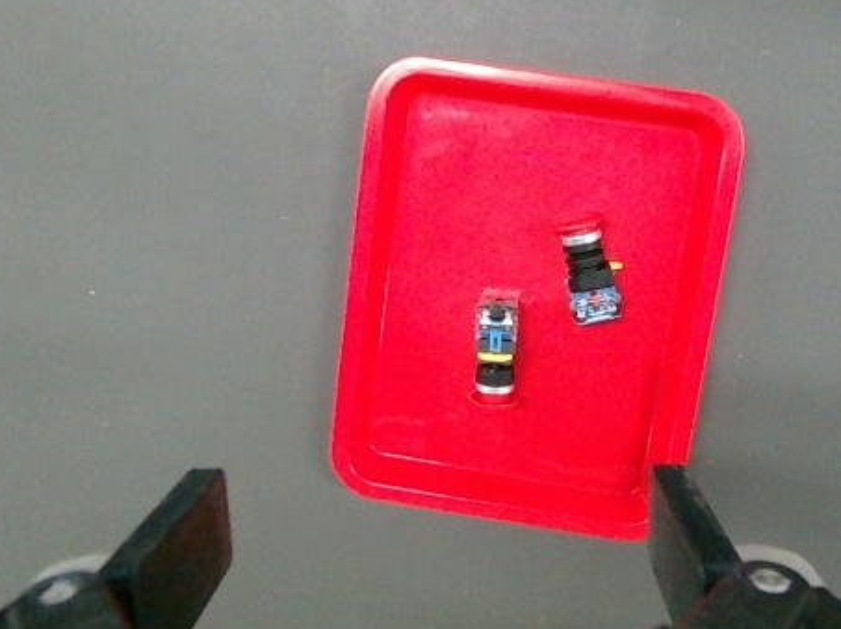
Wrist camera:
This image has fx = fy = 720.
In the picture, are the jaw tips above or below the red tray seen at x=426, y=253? below
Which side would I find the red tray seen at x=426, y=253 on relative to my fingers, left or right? left
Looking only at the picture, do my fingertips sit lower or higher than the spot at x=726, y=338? lower
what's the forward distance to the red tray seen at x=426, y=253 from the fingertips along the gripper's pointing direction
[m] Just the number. 0.387
